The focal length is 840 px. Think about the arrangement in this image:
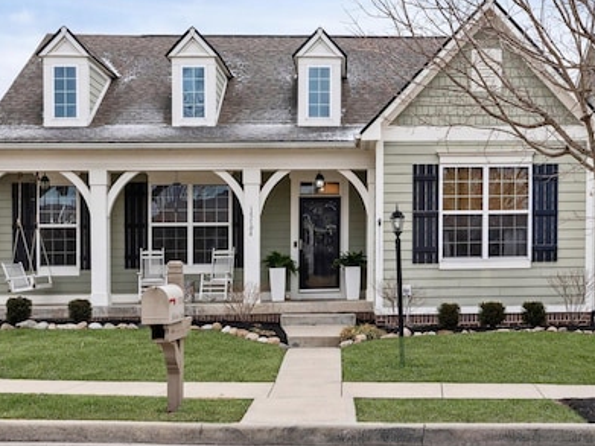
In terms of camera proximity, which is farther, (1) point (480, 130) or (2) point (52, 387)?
(1) point (480, 130)

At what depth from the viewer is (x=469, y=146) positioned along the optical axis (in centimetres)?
1519

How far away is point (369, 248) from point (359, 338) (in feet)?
8.53

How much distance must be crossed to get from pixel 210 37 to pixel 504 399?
13465mm

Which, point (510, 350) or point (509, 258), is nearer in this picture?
point (510, 350)

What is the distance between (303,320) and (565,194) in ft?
17.2

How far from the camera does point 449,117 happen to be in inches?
586

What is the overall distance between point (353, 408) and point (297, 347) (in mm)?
4890

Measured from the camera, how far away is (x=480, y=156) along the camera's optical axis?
15.2m

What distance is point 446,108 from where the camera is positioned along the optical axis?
1511 centimetres

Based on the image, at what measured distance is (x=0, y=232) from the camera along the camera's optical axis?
17.2 meters

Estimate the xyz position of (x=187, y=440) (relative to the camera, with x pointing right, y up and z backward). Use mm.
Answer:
(-1007, -1993, -7749)

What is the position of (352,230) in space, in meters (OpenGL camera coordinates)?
(1.12, -0.15, -17.34)

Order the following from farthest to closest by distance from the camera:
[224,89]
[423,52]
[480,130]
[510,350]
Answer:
1. [224,89]
2. [480,130]
3. [510,350]
4. [423,52]

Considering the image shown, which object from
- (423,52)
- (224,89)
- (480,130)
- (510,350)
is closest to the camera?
(423,52)

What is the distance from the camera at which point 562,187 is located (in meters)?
15.4

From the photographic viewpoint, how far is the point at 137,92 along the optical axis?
17961 millimetres

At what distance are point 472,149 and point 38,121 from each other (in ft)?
28.5

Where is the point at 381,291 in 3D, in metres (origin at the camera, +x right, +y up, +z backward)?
(1.48, -1.21, -15.08)

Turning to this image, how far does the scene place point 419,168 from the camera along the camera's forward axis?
50.0 ft

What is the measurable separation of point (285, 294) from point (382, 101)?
4.70 meters

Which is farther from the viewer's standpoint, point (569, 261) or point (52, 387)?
point (569, 261)

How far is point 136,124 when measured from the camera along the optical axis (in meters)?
17.0
